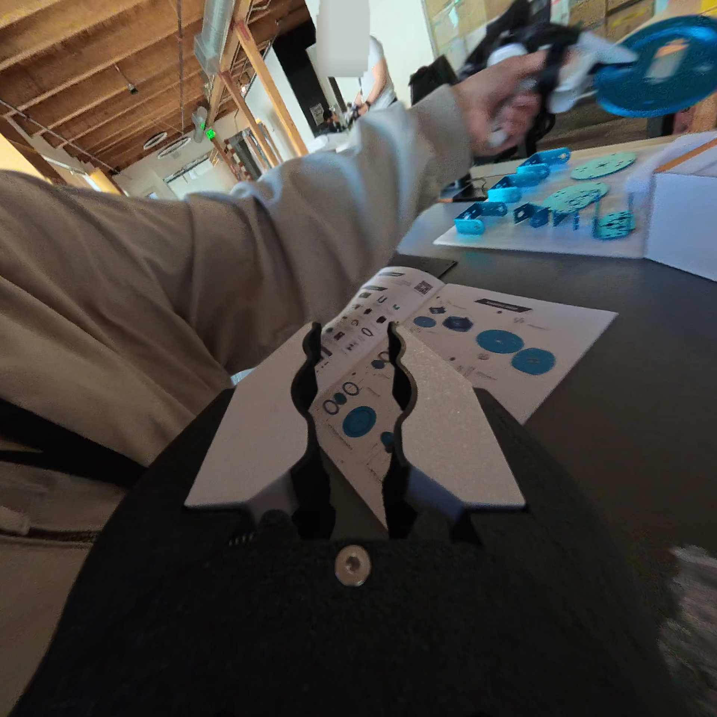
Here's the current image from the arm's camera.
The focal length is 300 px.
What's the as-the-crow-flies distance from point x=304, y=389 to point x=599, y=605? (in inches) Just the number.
3.2
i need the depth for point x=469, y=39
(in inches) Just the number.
154.3
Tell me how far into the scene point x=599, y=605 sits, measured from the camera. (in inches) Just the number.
1.9
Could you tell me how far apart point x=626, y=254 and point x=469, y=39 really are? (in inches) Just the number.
217.7
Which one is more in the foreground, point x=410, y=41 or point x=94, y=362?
point x=94, y=362
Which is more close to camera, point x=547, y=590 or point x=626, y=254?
point x=547, y=590
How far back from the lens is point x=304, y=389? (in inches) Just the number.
4.0
